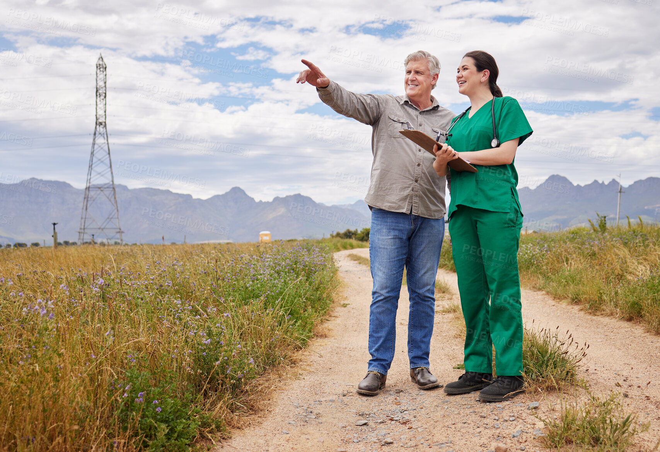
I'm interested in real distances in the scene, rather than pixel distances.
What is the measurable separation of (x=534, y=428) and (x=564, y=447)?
0.80 feet

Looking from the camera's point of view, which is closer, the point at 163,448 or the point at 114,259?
the point at 163,448

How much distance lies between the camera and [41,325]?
7.26 feet

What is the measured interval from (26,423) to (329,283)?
5.70m

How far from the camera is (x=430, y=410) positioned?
2.92 m

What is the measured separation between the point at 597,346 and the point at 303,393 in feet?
10.6

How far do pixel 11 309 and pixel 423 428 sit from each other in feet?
11.8

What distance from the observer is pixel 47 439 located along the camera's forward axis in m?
1.92

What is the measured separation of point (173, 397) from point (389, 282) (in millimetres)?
1763

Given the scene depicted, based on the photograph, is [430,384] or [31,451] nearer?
[31,451]

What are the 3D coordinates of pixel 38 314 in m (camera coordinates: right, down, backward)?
(-2.04, 0.62, -2.93)

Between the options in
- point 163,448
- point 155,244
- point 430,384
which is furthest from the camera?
point 155,244

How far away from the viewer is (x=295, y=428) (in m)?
2.77

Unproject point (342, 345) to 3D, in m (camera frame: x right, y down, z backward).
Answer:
(0.14, 1.39, -4.88)

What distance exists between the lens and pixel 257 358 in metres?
3.69

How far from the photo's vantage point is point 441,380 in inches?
141

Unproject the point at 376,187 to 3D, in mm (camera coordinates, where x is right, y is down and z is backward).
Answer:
(384, -320, -3469)

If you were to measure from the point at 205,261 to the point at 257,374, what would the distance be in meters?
3.42

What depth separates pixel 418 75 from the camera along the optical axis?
11.3 feet

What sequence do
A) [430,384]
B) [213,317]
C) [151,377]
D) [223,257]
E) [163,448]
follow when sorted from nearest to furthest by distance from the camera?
[163,448] → [151,377] → [430,384] → [213,317] → [223,257]

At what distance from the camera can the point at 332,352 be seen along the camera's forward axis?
15.0 feet

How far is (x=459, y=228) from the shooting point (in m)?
3.02
